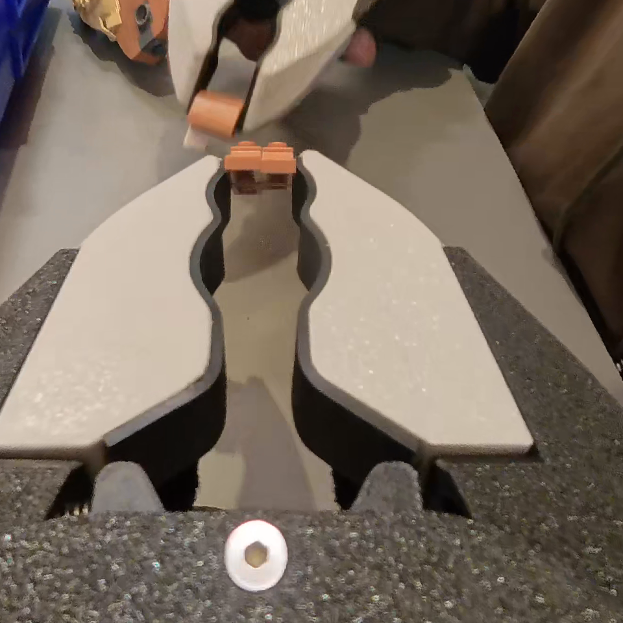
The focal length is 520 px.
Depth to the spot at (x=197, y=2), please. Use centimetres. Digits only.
16
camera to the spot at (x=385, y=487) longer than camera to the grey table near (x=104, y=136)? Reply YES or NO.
NO.
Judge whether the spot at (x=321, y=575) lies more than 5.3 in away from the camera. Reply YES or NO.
NO.
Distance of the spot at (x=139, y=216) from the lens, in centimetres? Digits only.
10
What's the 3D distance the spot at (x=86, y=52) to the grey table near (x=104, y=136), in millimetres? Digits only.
75
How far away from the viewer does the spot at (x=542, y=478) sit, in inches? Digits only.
3
